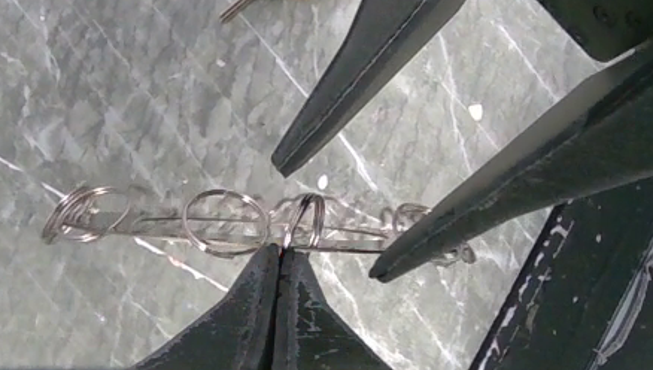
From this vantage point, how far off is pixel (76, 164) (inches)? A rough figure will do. 15 in.
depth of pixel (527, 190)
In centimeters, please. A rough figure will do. 13 cm.
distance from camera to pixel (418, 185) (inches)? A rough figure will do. 16 in.
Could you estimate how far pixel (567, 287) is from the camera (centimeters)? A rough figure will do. 40 cm.
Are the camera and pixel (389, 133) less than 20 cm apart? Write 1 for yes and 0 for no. 0
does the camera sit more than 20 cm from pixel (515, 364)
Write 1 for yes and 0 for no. 1
